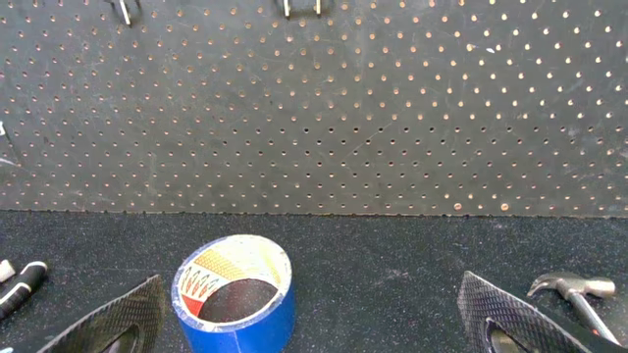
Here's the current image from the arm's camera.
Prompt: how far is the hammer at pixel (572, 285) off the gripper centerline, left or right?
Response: 21.5 cm right, roughly.

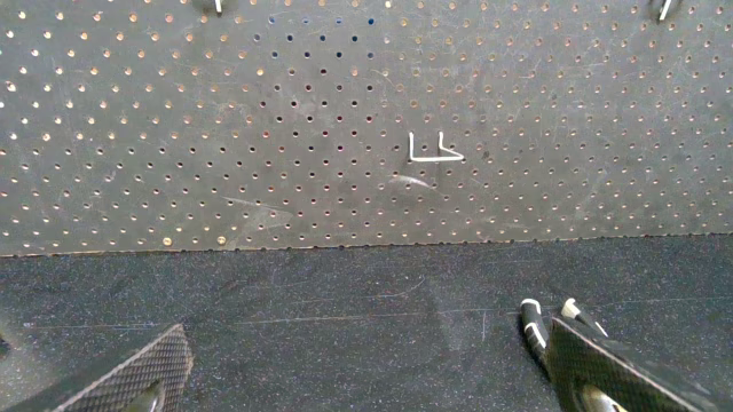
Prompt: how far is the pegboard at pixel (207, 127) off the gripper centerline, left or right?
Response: 14.5 cm left, roughly.

